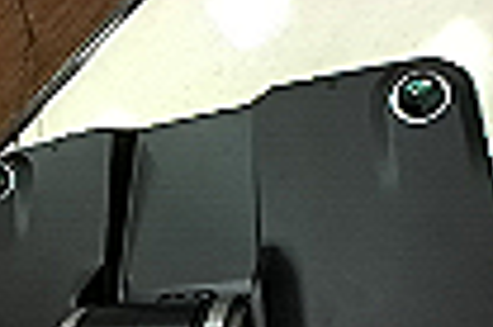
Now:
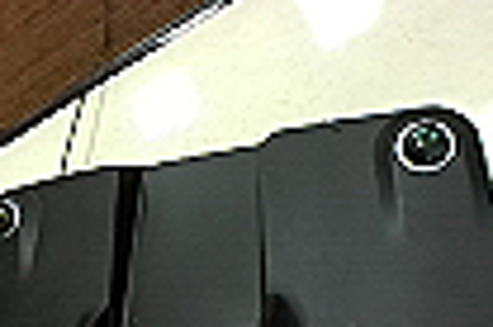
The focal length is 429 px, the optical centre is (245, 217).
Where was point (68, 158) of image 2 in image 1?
hidden
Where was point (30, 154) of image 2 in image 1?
hidden
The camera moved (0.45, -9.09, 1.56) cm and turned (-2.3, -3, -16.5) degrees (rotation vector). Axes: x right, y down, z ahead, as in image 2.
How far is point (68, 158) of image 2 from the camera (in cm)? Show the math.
Match in image 1: hidden, so can't triangulate
Depth by eye: about 91.1 cm
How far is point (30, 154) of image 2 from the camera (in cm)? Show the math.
Match in image 1: hidden, so can't triangulate
Depth by eye: about 94.4 cm
